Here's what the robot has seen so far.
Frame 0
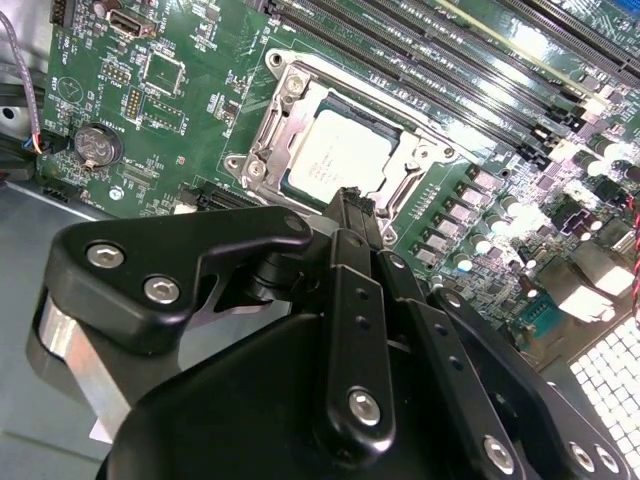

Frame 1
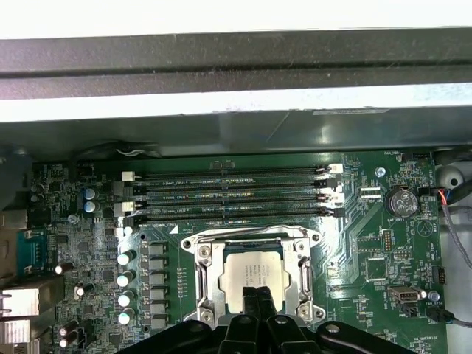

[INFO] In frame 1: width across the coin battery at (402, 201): 2.3cm
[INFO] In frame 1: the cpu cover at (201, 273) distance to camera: 20.7cm
